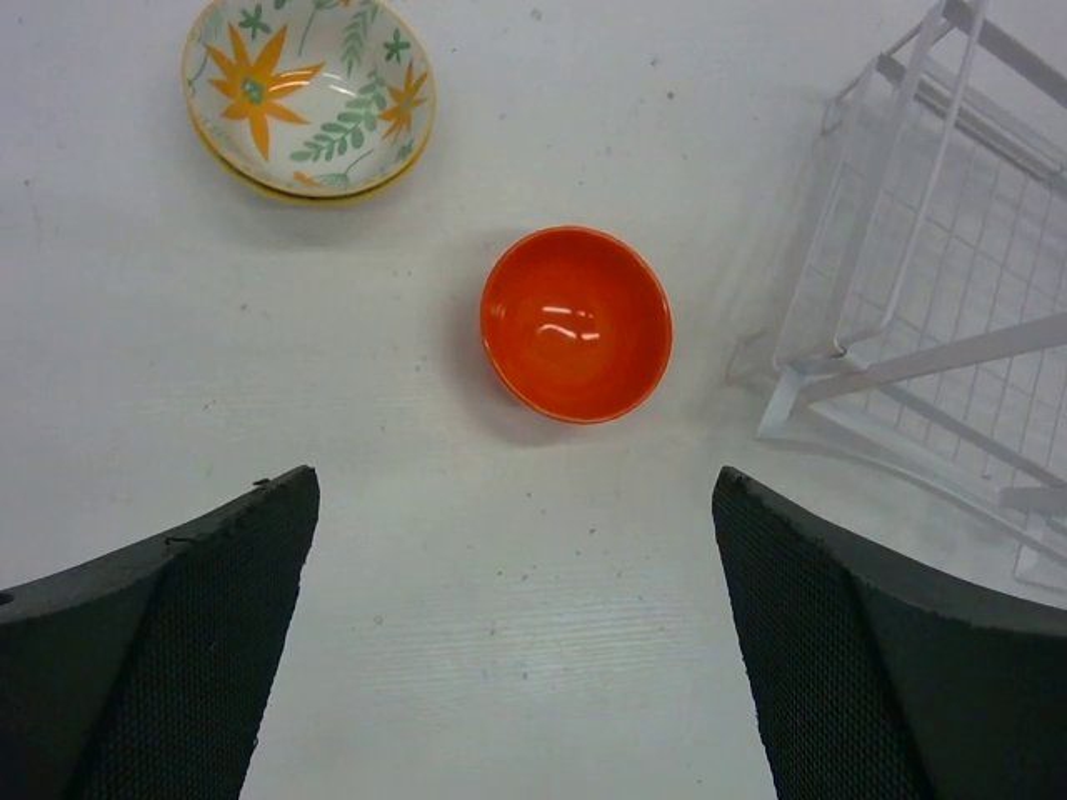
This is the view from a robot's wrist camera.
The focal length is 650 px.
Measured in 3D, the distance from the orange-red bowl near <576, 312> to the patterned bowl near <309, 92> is 198 mm.
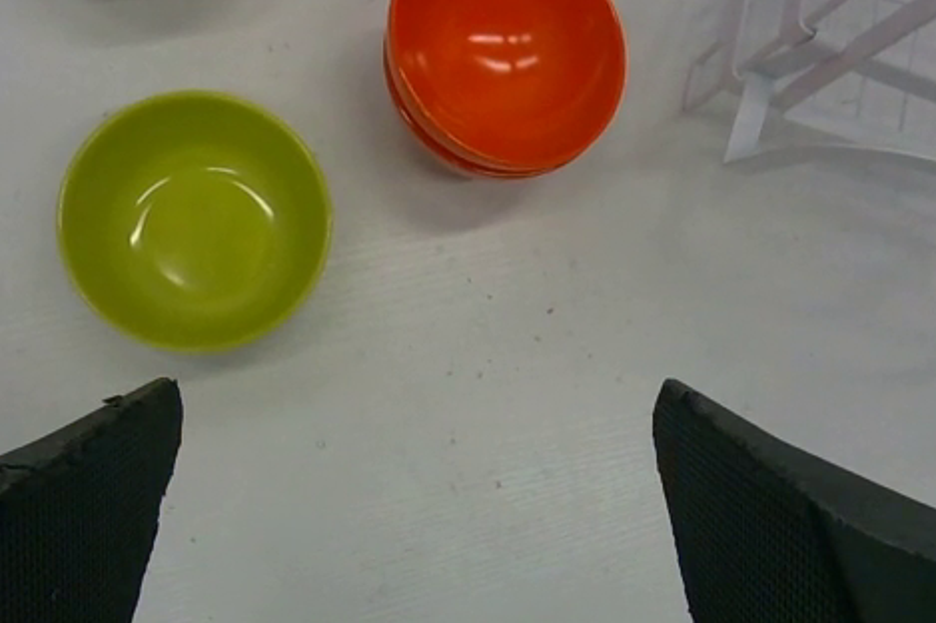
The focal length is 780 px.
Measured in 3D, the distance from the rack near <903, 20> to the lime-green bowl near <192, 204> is 311 mm.
